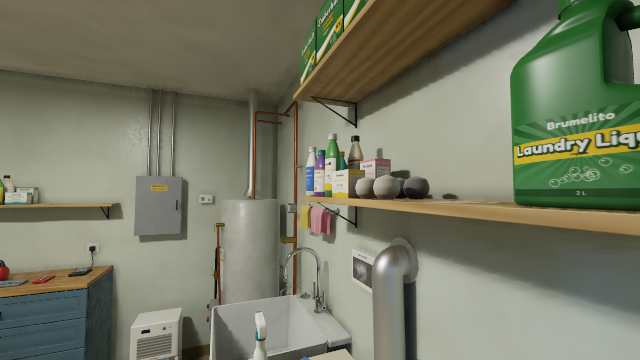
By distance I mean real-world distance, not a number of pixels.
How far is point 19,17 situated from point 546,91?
2278 mm

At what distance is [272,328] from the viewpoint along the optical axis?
61.70 inches

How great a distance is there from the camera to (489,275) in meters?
0.590

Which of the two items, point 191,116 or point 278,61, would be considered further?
point 191,116

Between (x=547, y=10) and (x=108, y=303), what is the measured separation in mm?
2967

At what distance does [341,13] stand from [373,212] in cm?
70.1

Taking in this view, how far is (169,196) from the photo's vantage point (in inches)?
87.77

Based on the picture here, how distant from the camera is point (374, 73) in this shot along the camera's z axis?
0.887 metres

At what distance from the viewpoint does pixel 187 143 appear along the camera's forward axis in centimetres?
239.5

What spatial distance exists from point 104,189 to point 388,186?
98.42 inches

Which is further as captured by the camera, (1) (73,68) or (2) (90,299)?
(1) (73,68)

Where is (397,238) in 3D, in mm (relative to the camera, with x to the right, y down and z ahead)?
(268, 203, 885)

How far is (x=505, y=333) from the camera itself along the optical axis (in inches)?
21.84

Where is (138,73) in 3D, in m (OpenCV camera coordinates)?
(-1.421, -0.834, 2.001)

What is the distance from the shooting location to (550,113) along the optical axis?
31.0 centimetres

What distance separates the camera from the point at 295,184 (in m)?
1.875

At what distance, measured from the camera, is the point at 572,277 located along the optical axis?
0.453m

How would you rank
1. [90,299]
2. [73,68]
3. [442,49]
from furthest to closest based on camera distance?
[73,68], [90,299], [442,49]

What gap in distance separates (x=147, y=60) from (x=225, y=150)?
948mm

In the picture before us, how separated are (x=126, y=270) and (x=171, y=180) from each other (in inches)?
33.26

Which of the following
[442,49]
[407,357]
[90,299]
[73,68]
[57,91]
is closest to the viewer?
[442,49]

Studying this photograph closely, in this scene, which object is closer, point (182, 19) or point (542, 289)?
point (542, 289)

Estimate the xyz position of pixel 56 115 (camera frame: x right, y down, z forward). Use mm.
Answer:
(-2115, -518, 2051)
